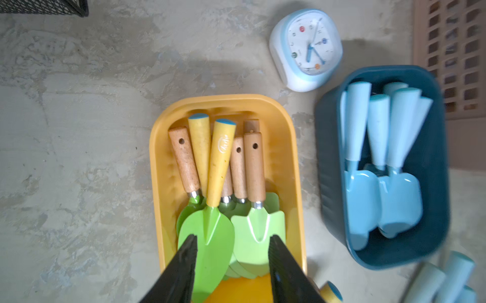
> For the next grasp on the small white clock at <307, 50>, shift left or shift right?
right
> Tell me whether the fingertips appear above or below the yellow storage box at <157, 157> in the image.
below
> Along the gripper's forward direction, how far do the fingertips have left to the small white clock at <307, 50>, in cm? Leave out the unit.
19.9
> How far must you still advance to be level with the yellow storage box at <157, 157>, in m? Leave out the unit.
0.096
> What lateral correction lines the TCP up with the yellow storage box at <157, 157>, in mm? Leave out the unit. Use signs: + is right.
-86
